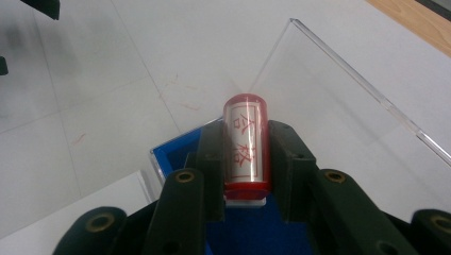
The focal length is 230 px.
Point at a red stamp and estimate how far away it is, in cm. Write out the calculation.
Position in the image: (245, 140)
Edges: (246, 93), (248, 203)
Size in pixels = √((248 − 246)² + (203 − 93)²) = 110 px
Physical size ≈ 4.9 cm
Distance = focal length × physical size ÷ size in pixels = 230 × 4.9 ÷ 110 = 10.2 cm
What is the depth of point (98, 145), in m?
0.201
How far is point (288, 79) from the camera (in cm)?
23.6
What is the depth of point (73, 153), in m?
0.197
